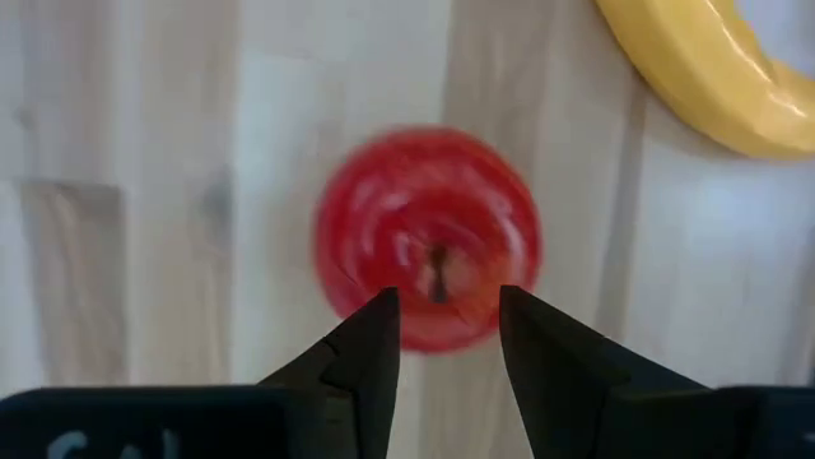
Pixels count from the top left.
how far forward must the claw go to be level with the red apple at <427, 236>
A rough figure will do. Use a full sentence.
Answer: Depth-wise, along the approach, the red apple at <427, 236> lies in front of the fingers by 0.02 meters.
